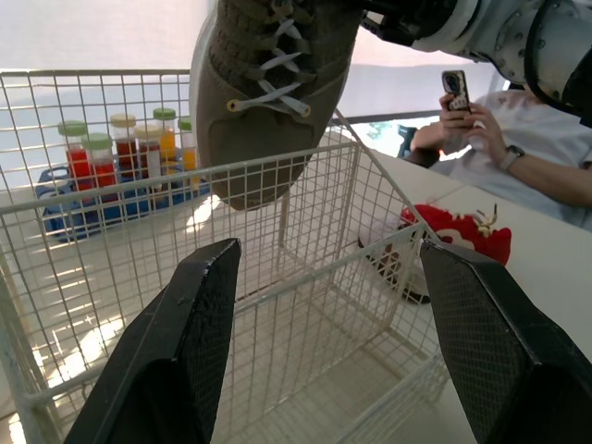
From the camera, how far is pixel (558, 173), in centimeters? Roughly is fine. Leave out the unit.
87

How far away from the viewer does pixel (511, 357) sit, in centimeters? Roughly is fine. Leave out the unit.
6

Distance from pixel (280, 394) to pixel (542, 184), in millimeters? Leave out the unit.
880

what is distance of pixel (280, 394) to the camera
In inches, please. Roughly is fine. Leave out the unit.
12

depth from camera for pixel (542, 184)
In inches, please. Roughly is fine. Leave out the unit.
35

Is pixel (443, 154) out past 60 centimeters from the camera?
Yes.

